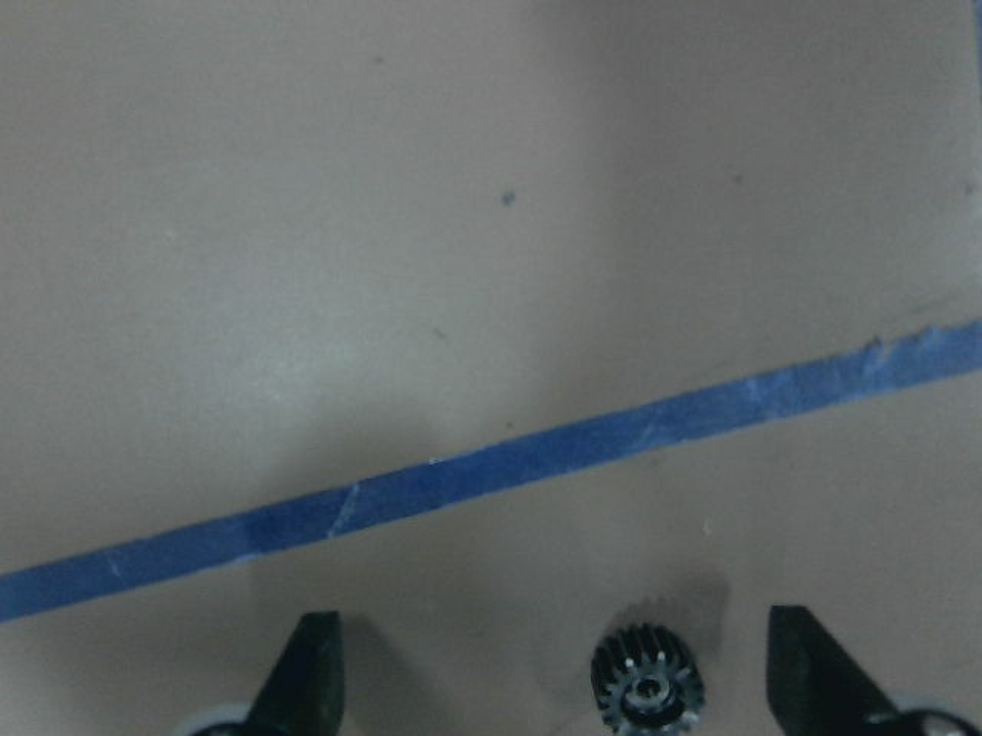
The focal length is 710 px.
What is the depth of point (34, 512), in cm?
13.9
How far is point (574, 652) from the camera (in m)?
0.151
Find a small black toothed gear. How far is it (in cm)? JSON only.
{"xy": [646, 678], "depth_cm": 14.5}
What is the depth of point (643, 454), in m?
0.141
